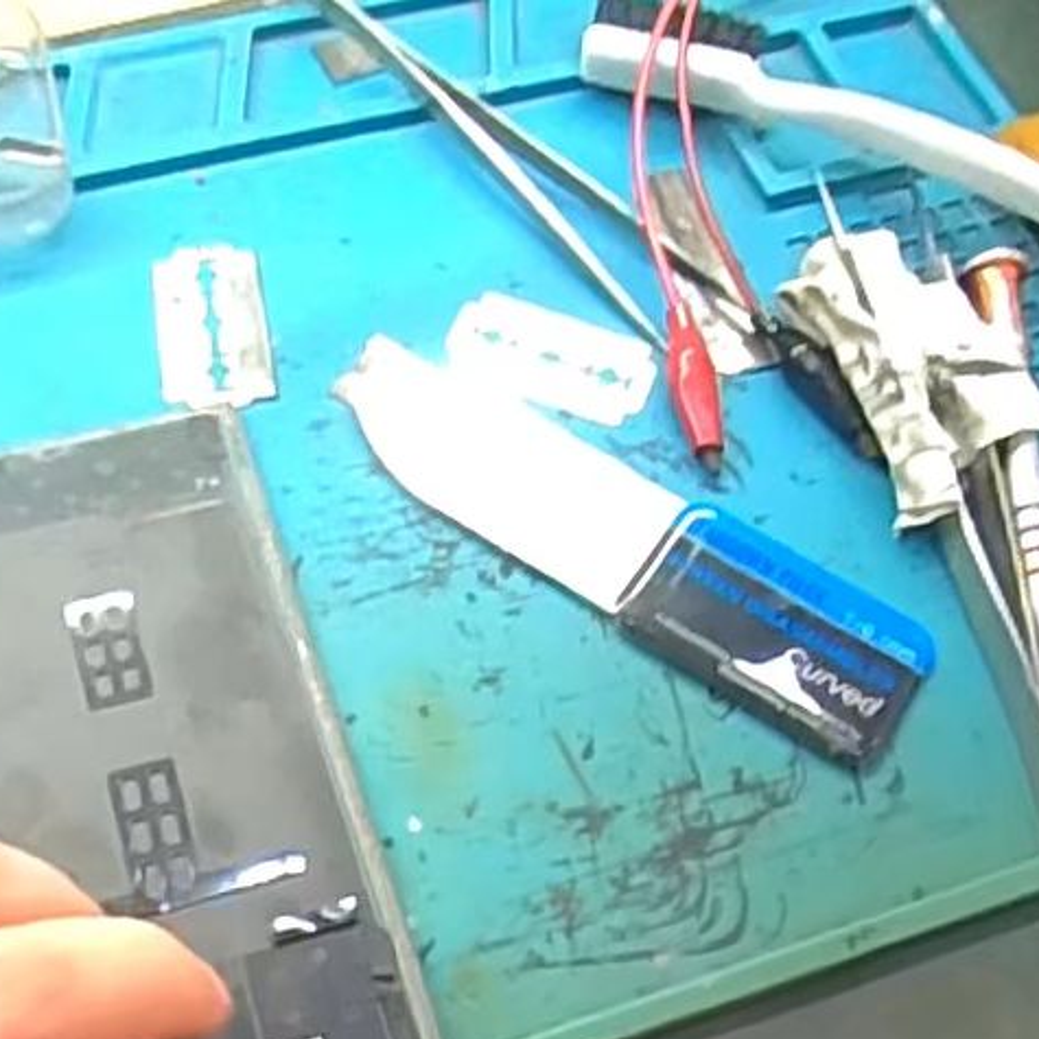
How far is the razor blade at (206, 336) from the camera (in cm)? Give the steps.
Edges: (215, 244), (214, 406)
True span: about 3.4 cm
Span in the image = sqrt((215 - 214)^2 + (406 - 244)^2) = 162 px
Focal length: about 1350 px
Distance from the camera = focal length * true span / span in the image = 1350 * 3.4 / 162 = 28.3 cm
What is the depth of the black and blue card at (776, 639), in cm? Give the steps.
Edges: (653, 562), (906, 711)
True span: about 5.5 cm
Span in the image = sqrt((906 - 653)^2 + (711 - 562)^2) = 294 px
Distance from the camera = focal length * true span / span in the image = 1350 * 5.5 / 294 = 25.3 cm
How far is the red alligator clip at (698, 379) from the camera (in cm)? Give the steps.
Edges: (682, 306), (709, 471)
True span: about 3.4 cm
Span in the image = sqrt((709 - 682)^2 + (471 - 306)^2) = 167 px
Distance from the camera = focal length * true span / span in the image = 1350 * 3.4 / 167 = 27.5 cm
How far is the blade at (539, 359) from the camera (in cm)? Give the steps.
Edges: (449, 328), (650, 393)
True span: about 4.4 cm
Span in the image = sqrt((650 - 449)^2 + (393 - 328)^2) = 211 px
Distance from the camera = focal length * true span / span in the image = 1350 * 4.4 / 211 = 28.2 cm
